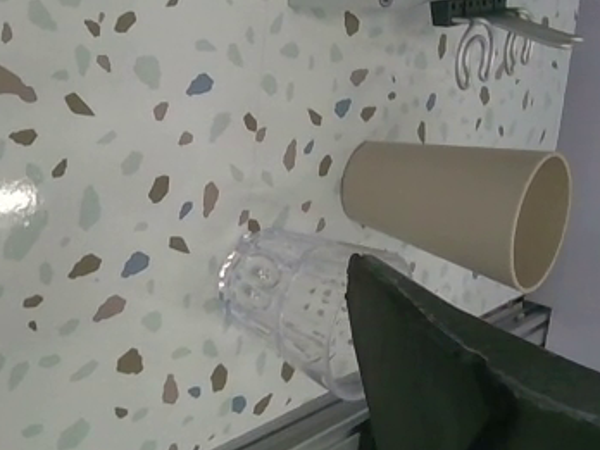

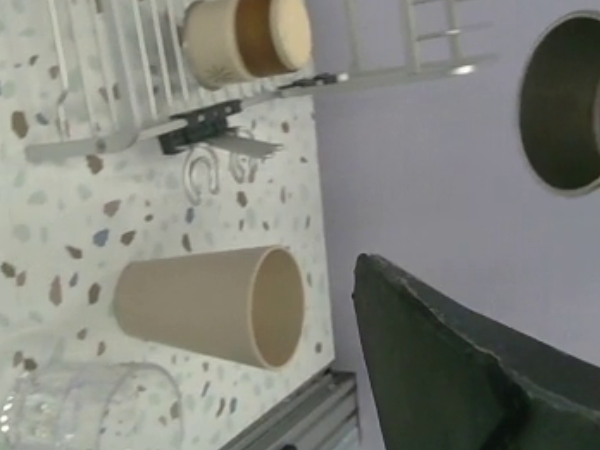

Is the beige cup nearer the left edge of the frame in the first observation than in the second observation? no
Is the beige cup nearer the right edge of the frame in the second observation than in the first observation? no
